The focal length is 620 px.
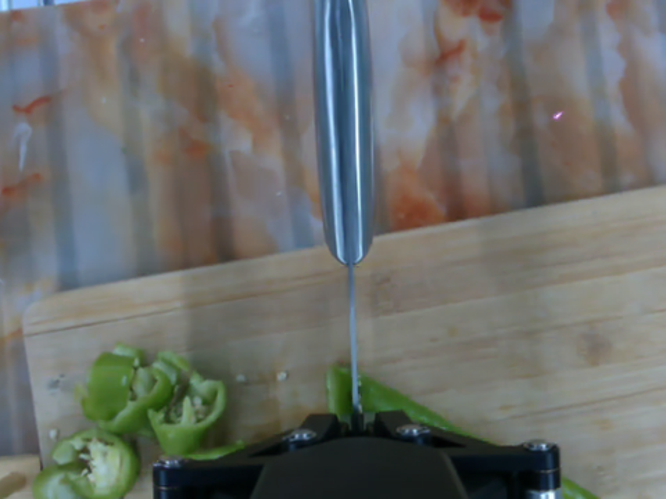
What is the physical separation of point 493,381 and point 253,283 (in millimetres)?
124

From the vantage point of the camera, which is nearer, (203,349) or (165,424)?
(165,424)

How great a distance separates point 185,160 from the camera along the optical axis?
1.078 feet

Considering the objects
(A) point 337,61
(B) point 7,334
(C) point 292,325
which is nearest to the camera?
(A) point 337,61

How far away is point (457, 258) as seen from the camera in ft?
0.99

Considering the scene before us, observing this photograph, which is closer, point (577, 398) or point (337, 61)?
point (337, 61)

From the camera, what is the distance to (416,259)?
301 mm

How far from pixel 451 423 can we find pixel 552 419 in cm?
4.8

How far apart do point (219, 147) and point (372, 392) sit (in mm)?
147

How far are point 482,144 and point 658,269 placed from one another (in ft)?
0.34

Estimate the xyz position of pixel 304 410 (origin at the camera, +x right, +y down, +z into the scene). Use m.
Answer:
(-0.013, 0.077, 0.298)

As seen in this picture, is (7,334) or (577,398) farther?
(7,334)

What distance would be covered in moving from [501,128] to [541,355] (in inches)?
4.60

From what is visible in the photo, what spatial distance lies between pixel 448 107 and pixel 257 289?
135 millimetres

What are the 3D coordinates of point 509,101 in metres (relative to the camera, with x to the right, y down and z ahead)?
(0.091, -0.076, 0.322)

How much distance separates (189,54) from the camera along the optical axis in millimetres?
333

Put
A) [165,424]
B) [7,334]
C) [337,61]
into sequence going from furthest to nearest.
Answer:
[7,334] > [165,424] > [337,61]

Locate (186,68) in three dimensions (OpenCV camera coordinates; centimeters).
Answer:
(-7.6, -9.4, 33.3)

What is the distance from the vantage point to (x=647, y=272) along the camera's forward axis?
0.966ft

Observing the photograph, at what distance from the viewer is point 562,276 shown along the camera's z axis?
0.973ft

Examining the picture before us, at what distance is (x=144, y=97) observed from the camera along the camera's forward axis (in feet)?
1.09

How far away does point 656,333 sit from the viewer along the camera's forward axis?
0.29 m

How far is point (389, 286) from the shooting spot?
11.85 inches
